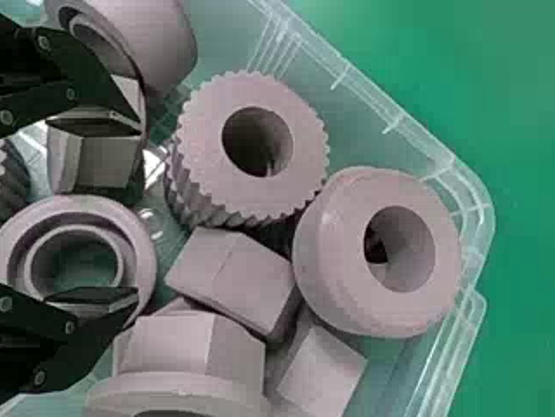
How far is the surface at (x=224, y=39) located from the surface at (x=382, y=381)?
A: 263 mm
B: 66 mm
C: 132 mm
A
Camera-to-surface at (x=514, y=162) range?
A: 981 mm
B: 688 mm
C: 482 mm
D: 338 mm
C
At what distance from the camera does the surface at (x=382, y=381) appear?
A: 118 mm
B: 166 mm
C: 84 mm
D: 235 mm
D
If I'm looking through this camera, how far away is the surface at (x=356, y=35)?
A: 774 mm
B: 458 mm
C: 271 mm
B
